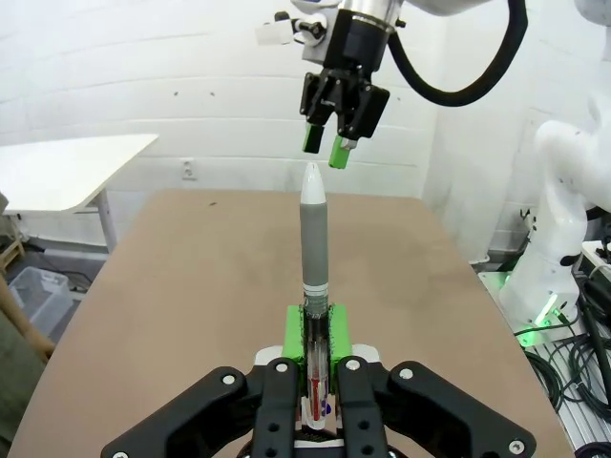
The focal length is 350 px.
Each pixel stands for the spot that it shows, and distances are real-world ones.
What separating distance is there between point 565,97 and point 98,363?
225.0cm

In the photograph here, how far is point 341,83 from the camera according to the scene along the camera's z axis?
14.10 inches

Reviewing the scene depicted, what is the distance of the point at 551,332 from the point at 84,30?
2.112m

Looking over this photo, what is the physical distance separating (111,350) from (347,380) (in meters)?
0.355

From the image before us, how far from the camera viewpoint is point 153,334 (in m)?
0.373

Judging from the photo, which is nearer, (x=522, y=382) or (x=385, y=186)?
(x=522, y=382)

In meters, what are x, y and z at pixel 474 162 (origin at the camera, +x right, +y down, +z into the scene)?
(0.874, -0.368, 1.612)

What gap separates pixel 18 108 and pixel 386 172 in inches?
83.00

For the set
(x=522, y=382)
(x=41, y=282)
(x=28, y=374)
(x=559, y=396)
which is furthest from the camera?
(x=41, y=282)

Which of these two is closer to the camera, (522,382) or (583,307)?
(522,382)

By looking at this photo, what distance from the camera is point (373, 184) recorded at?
5.509 feet

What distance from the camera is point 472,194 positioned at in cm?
169.8

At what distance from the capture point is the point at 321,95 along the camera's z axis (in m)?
0.388

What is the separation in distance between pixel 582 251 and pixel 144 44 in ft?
6.181

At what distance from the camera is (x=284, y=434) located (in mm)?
76

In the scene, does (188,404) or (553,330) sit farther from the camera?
(553,330)

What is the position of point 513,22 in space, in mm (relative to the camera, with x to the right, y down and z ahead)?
(218, -222, 266)

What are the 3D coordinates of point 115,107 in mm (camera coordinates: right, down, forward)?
(-945, -633, 1468)

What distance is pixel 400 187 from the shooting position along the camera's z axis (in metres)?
1.687

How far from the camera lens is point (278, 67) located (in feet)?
4.624

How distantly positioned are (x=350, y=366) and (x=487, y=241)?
206.1cm

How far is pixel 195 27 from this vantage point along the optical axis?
1301 mm

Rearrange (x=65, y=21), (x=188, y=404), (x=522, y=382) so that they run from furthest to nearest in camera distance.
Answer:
(x=65, y=21)
(x=522, y=382)
(x=188, y=404)
